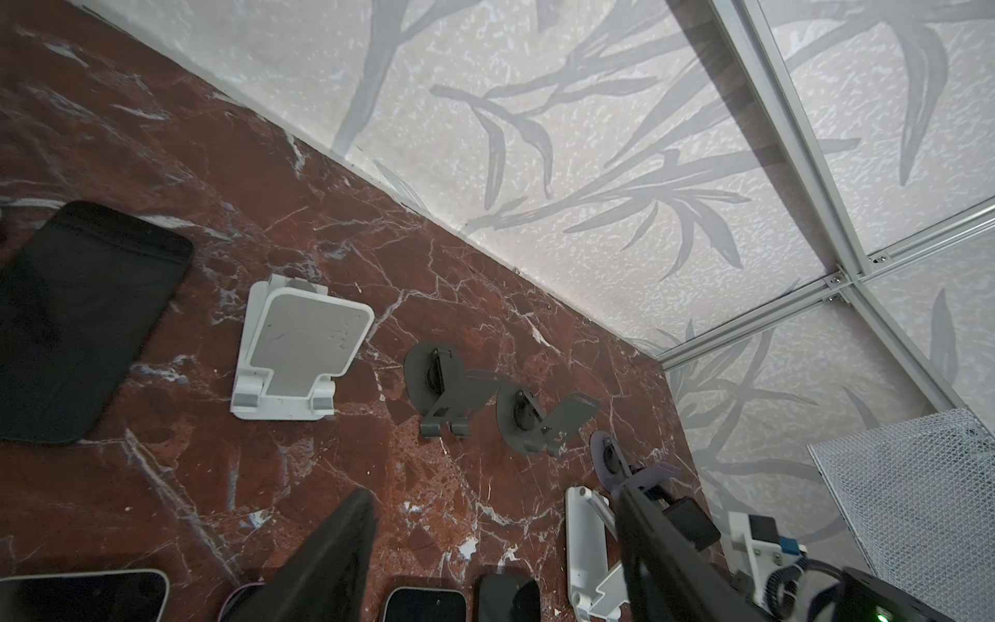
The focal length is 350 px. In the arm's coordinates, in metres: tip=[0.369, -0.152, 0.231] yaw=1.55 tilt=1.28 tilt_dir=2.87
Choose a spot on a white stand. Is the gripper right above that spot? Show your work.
White stand: at (306, 329)
Where the gripper would land: (267, 586)
Error right in the picture ~ -0.044 m, ignoring height (the point only appears right of the landing spot because of the viewpoint)
Error up in the picture ~ 0.120 m
Picture right, in the arm's axes = (cos(yaw), sin(yaw)) = (cos(1.55), sin(1.55)) = (0.021, 1.000)
Picture up, in the arm's axes = (-sin(yaw), cos(yaw)) = (-1.000, 0.021)
Move = error right * picture right + error up * picture up = -0.044 * (0.021, 1.000) + 0.120 * (-1.000, 0.021) = (-0.121, -0.041) m
Target = tip + move = (0.369, -0.152) + (-0.121, -0.041) = (0.248, -0.193) m
Distance to move = sqrt((-0.121)**2 + (-0.041)**2) = 0.128 m
Lined up (within 0.02 m)? 0.128 >= 0.02, so no
